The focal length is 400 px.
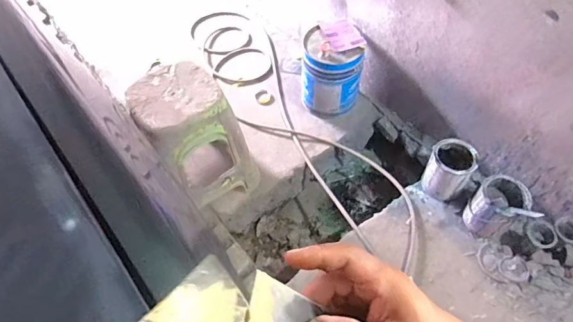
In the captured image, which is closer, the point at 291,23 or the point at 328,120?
the point at 328,120

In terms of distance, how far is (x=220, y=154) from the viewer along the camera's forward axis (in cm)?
188.2

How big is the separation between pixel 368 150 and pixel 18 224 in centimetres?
183.7

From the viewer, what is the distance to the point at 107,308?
423 millimetres

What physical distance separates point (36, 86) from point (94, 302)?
0.38 metres

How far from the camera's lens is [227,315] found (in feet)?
0.83

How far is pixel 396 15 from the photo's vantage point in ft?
5.33

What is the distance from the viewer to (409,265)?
1.47 meters

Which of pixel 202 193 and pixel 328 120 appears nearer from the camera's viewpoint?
pixel 202 193

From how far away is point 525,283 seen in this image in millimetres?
1430

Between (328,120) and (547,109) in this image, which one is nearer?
(547,109)

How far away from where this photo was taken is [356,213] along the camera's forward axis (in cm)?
188.7

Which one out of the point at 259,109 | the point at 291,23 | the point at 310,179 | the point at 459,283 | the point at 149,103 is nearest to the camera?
the point at 149,103

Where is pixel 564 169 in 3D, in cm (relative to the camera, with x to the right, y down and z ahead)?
(98.2, 2.8, 140.8)

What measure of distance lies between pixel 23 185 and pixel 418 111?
1.69m

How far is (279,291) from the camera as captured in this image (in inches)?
11.10

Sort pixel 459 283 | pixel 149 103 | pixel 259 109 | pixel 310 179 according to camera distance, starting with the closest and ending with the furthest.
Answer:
pixel 149 103
pixel 459 283
pixel 310 179
pixel 259 109

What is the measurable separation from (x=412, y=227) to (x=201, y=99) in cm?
93.1

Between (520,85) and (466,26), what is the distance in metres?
0.28

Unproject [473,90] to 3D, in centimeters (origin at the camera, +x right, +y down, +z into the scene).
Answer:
(72.2, -27.1, 153.9)

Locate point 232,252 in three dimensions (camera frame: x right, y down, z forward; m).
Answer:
(-0.199, 0.339, 1.478)

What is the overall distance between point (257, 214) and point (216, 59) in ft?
3.05

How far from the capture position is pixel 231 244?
1.55 m
